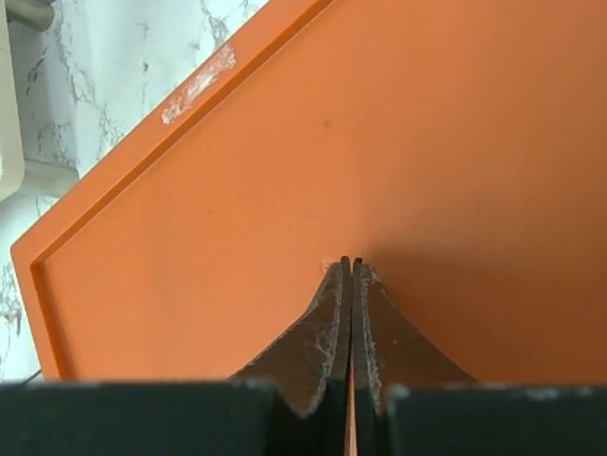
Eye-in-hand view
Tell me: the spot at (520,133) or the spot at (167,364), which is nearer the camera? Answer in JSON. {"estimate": "spot at (520,133)"}
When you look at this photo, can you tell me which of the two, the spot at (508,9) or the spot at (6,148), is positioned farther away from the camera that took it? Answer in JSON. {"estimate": "spot at (6,148)"}
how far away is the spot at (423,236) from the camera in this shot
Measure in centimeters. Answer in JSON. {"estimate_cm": 14.6}
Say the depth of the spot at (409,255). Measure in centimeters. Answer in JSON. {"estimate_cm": 14.8}
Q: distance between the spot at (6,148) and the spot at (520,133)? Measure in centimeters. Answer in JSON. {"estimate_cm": 36.6}
